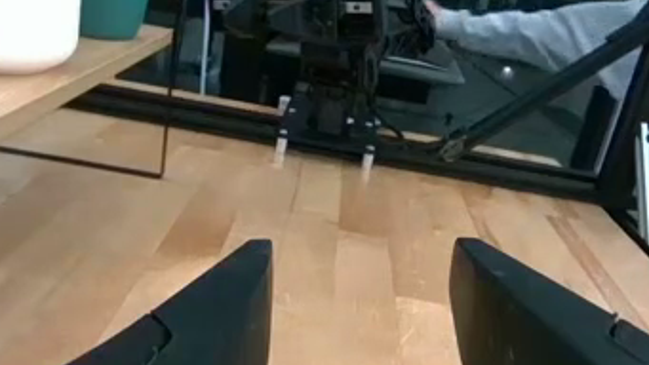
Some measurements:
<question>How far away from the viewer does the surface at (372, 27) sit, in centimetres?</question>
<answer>About 58.8 centimetres from the camera.</answer>
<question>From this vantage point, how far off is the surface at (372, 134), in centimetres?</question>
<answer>78.2 centimetres from the camera.</answer>
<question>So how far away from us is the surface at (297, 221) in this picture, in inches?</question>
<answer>Approximately 22.8 inches.</answer>
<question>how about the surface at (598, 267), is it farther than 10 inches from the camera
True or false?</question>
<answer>True</answer>
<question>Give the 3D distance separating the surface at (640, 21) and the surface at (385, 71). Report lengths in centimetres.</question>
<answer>Best guess: 50.8 centimetres.</answer>
